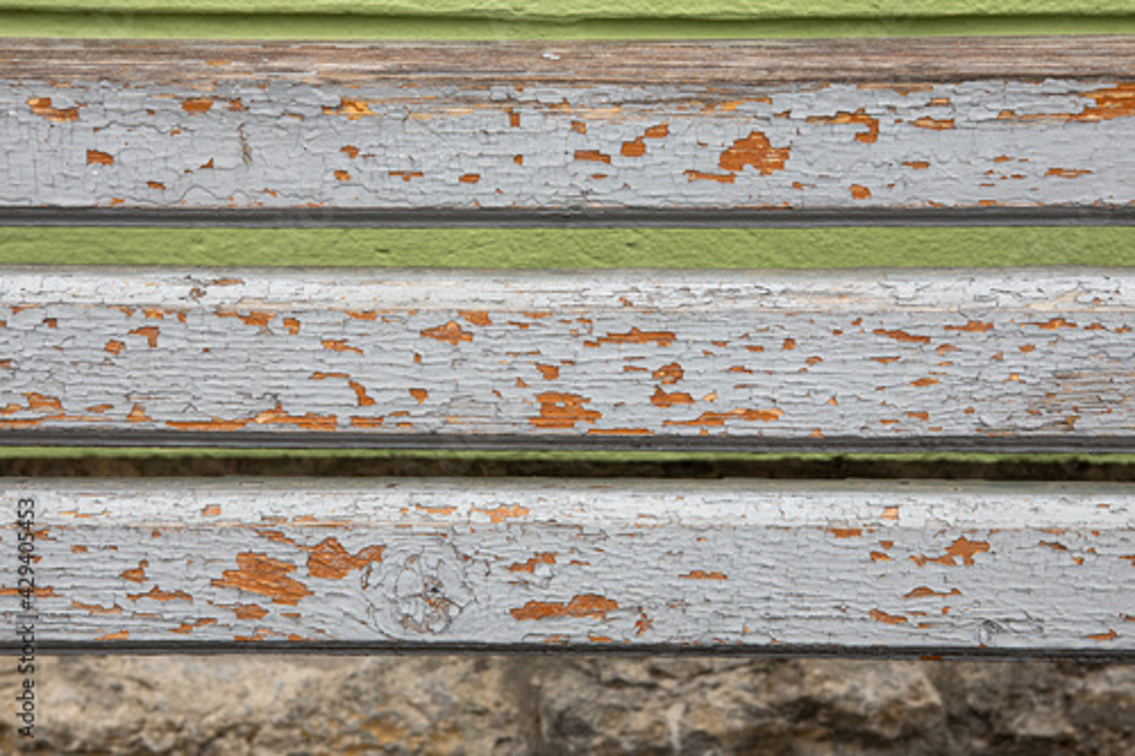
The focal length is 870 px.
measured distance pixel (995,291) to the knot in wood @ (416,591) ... 8.6in
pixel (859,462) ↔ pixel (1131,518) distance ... 3.6in
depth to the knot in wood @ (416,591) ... 11.9in
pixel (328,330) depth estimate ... 11.3in
